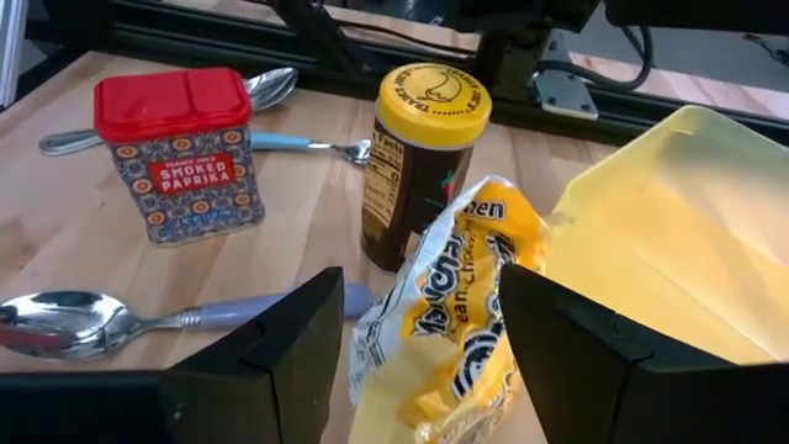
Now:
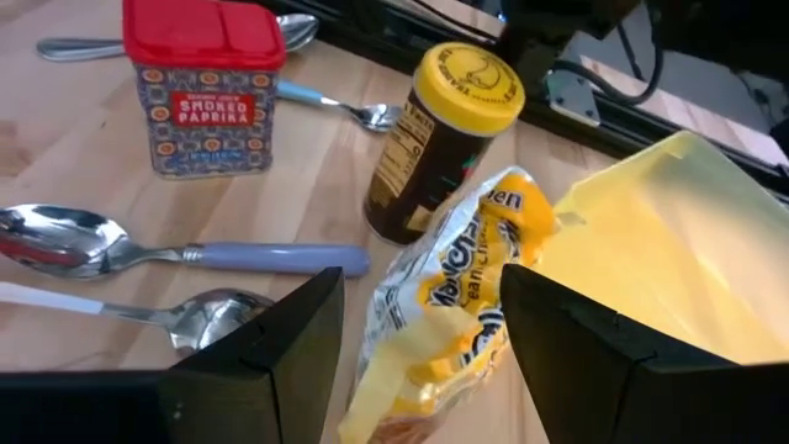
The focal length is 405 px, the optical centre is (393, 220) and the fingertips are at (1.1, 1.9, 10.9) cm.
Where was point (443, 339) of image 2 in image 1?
[423, 373]
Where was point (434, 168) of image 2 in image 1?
[417, 191]
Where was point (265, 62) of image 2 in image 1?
[231, 118]
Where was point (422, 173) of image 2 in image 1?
[406, 198]
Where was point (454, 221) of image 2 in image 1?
[430, 242]
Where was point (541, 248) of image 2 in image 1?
[541, 254]
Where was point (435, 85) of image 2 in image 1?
[394, 109]
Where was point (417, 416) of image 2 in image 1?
out of view
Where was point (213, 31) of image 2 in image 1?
[179, 99]
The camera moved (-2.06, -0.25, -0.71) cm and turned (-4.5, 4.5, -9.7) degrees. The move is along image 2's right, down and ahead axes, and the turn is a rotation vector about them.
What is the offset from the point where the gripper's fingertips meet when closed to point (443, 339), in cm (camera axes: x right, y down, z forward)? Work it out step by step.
In image 1: (423, 373)
Lens distortion: small
Corrected for the turn = (423, 373) rotated by (4.5, -4.5, 9.7) degrees = (368, 338)
Parallax in x = 368 - 443 = -75 px
Pixels from centre = 368 - 393 = -25 px
Depth = (focal length × move right - pixels from centre × move ahead) / parallax = (405 × (-2.06) - (-25) × (-0.71)) / (-75) = (-834.3 - 17.75) / (-75) = -852.05 / (-75) = 11.4 cm
Right of the camera = (x - centre x) × depth / focal length = (443 - 393) × 11.4 / 405 = 1.4 cm
Down from the camera = (y - centre y) × depth / focal length = (339 - 220) × 11.4 / 405 = 3.3 cm
From the fingertips = (right, down, depth) - fingertips = (1.4, 3.3, 11.4) - (1.1, 1.9, 10.9) = (0.3, 1.4, 0.5) cm
Between the fingers? maybe
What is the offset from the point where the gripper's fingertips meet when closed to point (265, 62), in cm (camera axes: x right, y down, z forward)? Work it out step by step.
In image 1: (231, 118)
Lens distortion: small
Corrected for the turn = (231, 118) rotated by (4.5, -4.5, 9.7) degrees = (212, 49)
Parallax in x = 212 - 265 = -53 px
Pixels from centre = 212 - 393 = -181 px
Depth = (focal length × move right - pixels from centre × move ahead) / parallax = (405 × (-2.06) - (-181) × (-0.71)) / (-53) = (-834.3 - 128.51) / (-53) = -962.81 / (-53) = 18.2 cm
Right of the camera = (x - centre x) × depth / focal length = (265 - 393) × 18.2 / 405 = -5.8 cm
Down from the camera = (y - centre y) × depth / focal length = (62 - 220) × 18.2 / 405 = -7.1 cm
From the fingertips = (right, down, depth) - fingertips = (-5.8, -7.1, 18.2) - (1.1, 1.9, 10.9) = (-6.9, -9.0, 7.3) cm
Between the fingers? no
